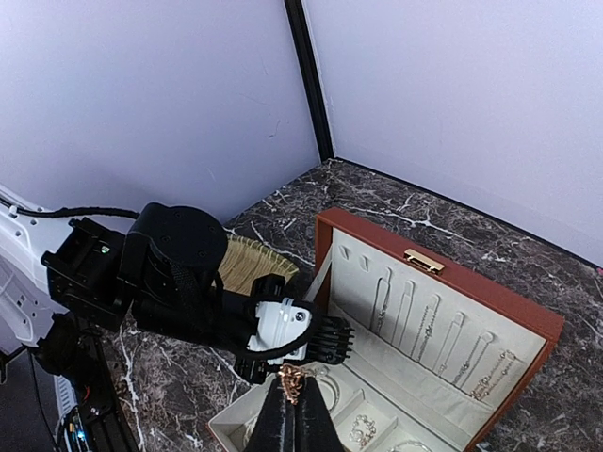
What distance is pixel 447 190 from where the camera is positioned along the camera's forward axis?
636 mm

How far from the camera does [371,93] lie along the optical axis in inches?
25.98

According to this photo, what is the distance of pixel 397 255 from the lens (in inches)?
9.82

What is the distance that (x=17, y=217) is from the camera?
8.33 inches

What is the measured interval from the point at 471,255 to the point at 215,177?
565 mm

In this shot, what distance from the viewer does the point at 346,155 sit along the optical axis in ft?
2.810

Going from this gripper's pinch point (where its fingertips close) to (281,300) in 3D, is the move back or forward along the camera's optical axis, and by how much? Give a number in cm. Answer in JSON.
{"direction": "forward", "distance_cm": 16.3}

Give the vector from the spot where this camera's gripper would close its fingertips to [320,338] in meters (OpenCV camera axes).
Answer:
(0.019, 0.025, 0.120)

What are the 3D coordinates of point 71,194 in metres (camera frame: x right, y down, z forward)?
(-0.437, -0.063, 0.532)

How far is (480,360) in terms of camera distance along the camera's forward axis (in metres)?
0.220

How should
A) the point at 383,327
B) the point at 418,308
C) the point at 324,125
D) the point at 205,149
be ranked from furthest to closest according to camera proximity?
the point at 324,125
the point at 205,149
the point at 383,327
the point at 418,308

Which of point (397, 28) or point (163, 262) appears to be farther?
point (397, 28)

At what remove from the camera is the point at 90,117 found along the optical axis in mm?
504

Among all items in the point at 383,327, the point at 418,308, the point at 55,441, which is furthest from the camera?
the point at 55,441

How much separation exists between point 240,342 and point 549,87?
1.777ft

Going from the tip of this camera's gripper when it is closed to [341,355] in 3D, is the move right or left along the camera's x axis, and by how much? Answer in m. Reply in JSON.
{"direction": "right", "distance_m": 0.034}

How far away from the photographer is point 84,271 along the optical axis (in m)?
0.211

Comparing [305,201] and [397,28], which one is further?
[305,201]

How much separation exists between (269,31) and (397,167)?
0.439 meters

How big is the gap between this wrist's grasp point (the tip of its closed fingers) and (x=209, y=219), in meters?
0.163

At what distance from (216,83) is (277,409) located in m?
0.691

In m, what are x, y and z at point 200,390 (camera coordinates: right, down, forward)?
(-0.134, 0.237, 0.414)

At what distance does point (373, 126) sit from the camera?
71.5cm

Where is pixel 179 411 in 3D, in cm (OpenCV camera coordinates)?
(-16.2, 26.4, 38.9)

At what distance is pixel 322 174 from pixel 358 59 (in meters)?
0.297

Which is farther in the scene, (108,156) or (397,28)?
(108,156)

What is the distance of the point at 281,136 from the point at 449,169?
0.420m
